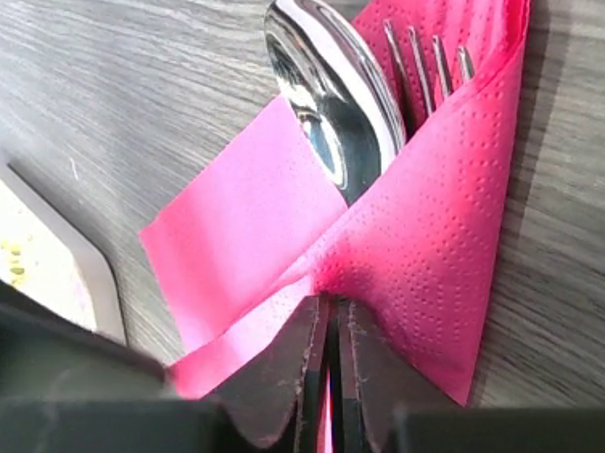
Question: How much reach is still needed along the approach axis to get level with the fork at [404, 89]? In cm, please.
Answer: Approximately 1.8cm

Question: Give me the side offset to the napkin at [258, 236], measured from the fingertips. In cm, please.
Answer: 2.3cm to the left

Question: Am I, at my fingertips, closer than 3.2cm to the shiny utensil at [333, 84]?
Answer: No

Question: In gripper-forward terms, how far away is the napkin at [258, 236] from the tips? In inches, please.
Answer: Approximately 1.4in

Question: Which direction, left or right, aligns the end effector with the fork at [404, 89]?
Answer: Right

